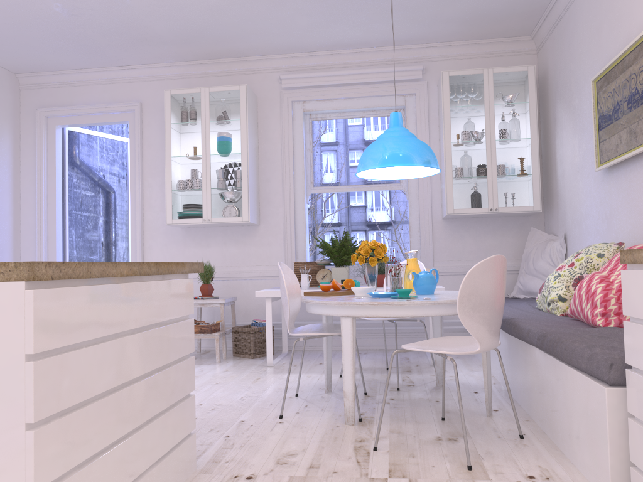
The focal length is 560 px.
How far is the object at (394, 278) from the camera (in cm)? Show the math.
Endpoints: (398, 262), (395, 291)
True size ≈ 18.5 cm
Apparent size = √((398 - 395)² + (291 - 262)²) = 29 px
Distance from the camera = focal length · true size / apparent size = 560 · 18.5 / 29 = 357.2 cm
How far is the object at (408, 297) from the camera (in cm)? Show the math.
Endpoints: (391, 297), (417, 296)
True size ≈ 14.3 cm
Apparent size = √((417 - 391)² + (297 - 296)²) = 26 px
Distance from the camera = focal length · true size / apparent size = 560 · 14.3 / 26 = 308.0 cm
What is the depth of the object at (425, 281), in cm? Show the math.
Endpoints: (409, 275), (438, 275)
True size ≈ 17.4 cm
Apparent size = 438 - 409 = 29 px
Distance from the camera = focal length · true size / apparent size = 560 · 17.4 / 29 = 336.0 cm
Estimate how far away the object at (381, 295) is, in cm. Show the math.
Endpoints: (368, 295), (398, 295)
True size ≈ 16.6 cm
Apparent size = 398 - 368 = 30 px
Distance from the camera = focal length · true size / apparent size = 560 · 16.6 / 30 = 309.9 cm
